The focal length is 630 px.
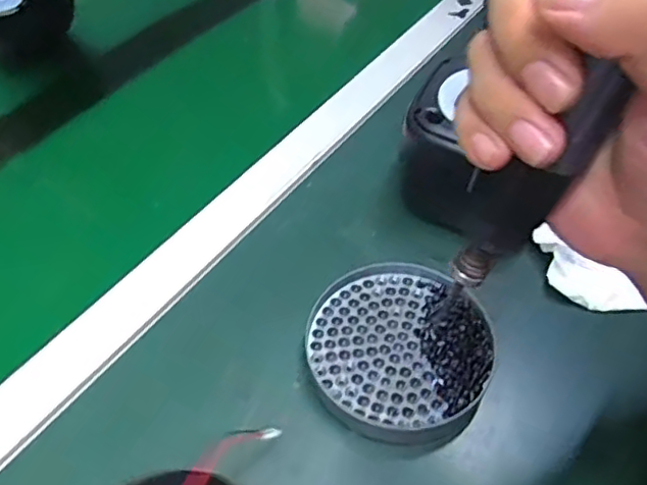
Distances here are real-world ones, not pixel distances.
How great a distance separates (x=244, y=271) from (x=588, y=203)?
0.914 feet

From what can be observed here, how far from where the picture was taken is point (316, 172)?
1.659 ft

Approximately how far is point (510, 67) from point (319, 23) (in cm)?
89.9

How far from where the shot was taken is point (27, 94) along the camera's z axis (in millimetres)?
634

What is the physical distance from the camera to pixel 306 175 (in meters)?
0.507

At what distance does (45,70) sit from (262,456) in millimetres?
462

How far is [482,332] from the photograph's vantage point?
39.2 cm

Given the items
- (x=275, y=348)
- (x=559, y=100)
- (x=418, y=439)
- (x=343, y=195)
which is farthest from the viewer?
(x=343, y=195)

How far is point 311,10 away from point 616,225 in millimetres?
907

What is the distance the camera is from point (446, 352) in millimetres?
384

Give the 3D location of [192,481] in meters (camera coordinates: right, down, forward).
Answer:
(-0.061, 0.111, 0.290)

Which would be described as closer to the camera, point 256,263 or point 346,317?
point 346,317

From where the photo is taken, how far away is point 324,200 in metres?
0.486

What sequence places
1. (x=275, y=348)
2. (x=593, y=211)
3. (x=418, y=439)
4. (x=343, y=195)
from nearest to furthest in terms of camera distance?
(x=593, y=211), (x=418, y=439), (x=275, y=348), (x=343, y=195)

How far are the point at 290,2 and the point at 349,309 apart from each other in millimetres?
744

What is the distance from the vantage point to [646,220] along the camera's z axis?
0.196 meters

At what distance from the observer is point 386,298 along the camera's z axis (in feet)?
1.362

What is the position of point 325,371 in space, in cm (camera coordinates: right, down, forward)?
(0.1, 7.9, 38.2)

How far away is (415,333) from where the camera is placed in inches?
15.58

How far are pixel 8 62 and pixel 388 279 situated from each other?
44.3 cm

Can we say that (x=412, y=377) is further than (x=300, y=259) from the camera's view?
No

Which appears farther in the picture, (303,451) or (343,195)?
(343,195)

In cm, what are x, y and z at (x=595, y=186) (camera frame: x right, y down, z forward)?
(9.0, -1.8, 20.8)
